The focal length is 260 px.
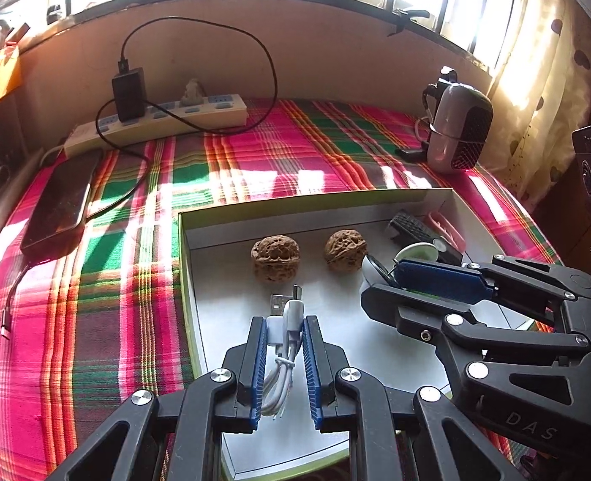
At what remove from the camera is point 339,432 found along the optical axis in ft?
0.348

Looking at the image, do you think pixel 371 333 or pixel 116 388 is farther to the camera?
pixel 371 333

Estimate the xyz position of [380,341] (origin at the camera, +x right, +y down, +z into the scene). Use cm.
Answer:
(5.3, 6.1, 14.6)

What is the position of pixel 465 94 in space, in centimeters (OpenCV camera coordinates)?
(20.9, -18.1, 23.1)

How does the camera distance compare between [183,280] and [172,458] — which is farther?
[183,280]

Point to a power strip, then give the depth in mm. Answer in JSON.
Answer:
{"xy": [165, 116], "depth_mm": 270}

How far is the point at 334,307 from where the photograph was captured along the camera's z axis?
157 millimetres

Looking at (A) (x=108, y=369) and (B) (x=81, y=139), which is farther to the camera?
(B) (x=81, y=139)

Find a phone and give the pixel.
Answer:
[59,207]

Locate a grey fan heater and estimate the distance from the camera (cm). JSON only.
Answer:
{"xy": [458, 129], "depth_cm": 25.6}

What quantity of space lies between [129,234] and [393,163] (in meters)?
0.301

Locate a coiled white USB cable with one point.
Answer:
(285, 351)

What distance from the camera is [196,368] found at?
91 mm

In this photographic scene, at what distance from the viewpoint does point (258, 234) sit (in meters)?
0.182

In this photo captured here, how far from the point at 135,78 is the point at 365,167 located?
0.991ft

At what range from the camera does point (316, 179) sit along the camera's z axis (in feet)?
0.809

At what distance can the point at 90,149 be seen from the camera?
23.9 cm

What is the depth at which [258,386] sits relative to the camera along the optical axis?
0.241 ft

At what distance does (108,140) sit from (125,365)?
0.905 ft

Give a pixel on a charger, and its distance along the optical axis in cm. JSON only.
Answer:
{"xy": [128, 93], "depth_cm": 24.0}

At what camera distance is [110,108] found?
293mm
